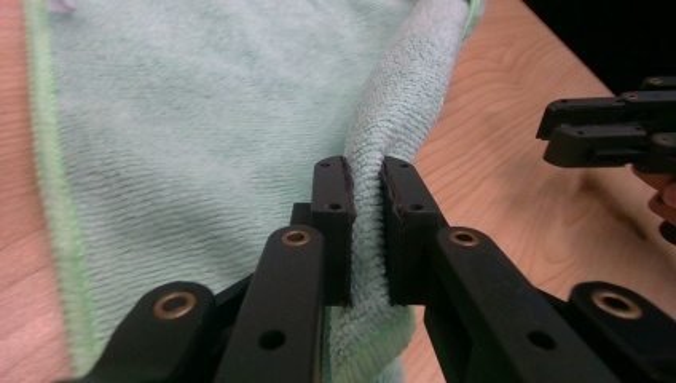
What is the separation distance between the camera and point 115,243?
0.11 meters

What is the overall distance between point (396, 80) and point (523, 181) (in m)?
0.14

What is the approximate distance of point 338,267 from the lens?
0.08 meters

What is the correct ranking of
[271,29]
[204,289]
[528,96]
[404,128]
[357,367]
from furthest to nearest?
[528,96] > [271,29] > [404,128] > [357,367] > [204,289]

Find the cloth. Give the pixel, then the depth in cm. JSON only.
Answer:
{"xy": [198, 136], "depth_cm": 13.7}

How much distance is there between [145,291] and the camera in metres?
0.09

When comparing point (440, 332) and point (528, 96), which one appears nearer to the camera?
point (440, 332)

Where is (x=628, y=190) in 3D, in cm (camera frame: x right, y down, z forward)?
(24.3, -0.1, 28.7)

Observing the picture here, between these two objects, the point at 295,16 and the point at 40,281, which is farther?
the point at 295,16

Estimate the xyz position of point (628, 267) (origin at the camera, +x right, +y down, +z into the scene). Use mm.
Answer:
(194, 50, 229)

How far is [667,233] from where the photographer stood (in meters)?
0.24

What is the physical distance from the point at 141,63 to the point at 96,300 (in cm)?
9.6

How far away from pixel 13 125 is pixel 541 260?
0.24 metres

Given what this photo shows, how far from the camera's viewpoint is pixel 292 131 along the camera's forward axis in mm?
159

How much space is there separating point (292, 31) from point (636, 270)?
0.890 ft

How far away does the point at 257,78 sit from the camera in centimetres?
16.4

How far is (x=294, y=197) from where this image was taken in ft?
0.44

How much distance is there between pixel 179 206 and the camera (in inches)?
4.50
